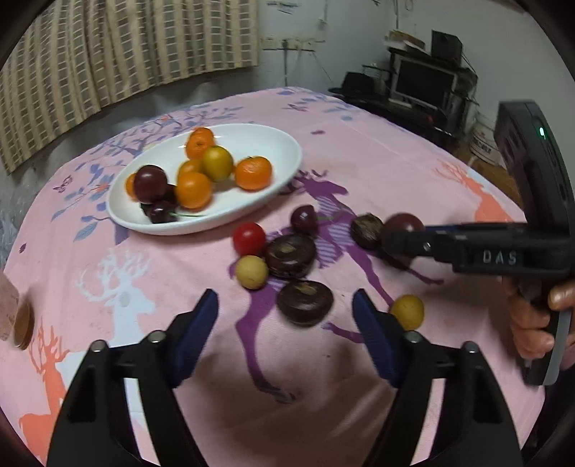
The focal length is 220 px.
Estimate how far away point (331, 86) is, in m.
1.153
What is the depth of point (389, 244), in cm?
15.4
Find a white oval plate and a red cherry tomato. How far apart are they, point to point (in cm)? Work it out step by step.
White oval plate: pixel (244, 140), depth: about 32.5 cm
Red cherry tomato: pixel (248, 239), depth: about 17.2 cm
Difference in the image plane: about 15.9 cm
Depth difference = 32.5 - 17.2 = 15.3 cm
Total distance = sqrt(difference in the image plane^2 + depth difference^2) = sqrt(15.9^2 + 15.3^2) = 22.1 cm
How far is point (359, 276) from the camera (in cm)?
17.4
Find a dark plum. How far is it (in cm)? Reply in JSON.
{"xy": [150, 180], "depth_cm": 17.1}
